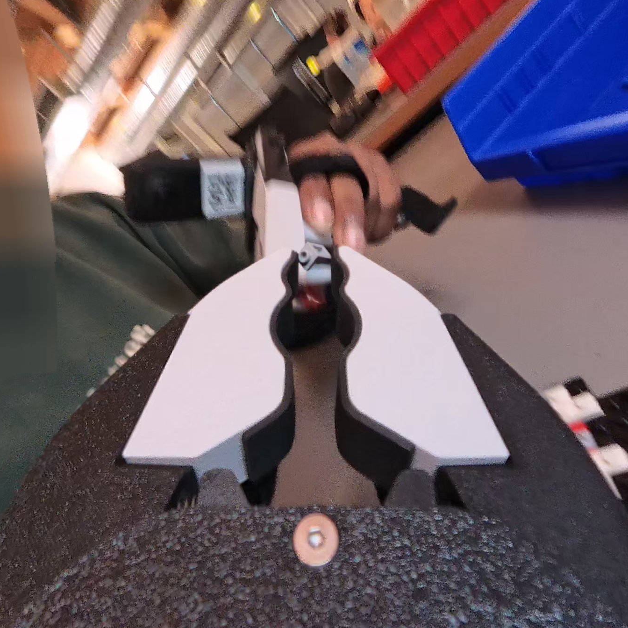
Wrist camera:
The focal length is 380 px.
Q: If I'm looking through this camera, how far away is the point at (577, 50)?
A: The depth of the point at (577, 50) is 29.9 cm.
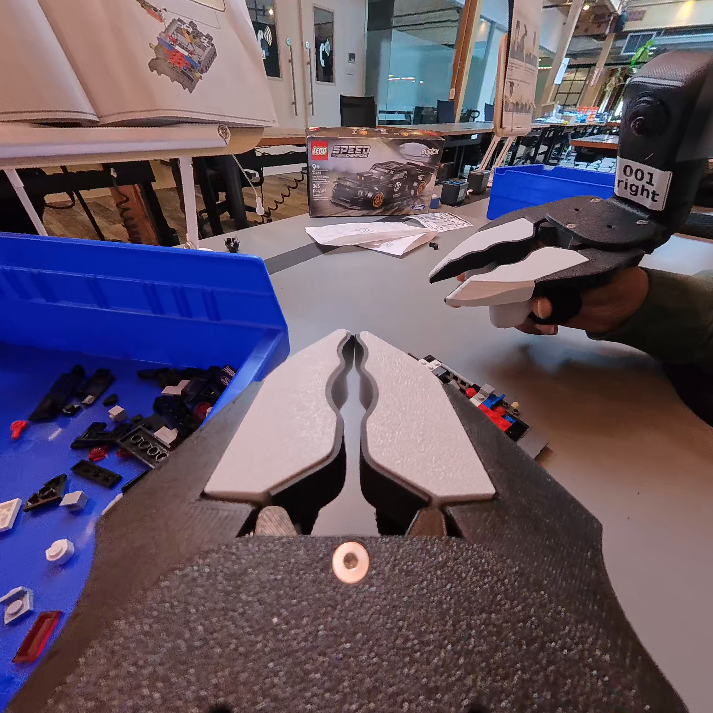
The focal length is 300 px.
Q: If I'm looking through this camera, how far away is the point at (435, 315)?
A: The depth of the point at (435, 315) is 34.6 cm.
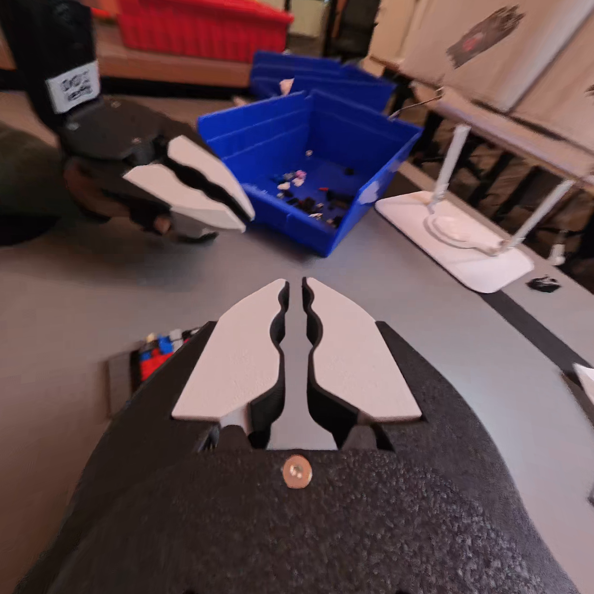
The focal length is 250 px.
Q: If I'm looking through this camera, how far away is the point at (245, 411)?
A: The depth of the point at (245, 411) is 6.6 cm.
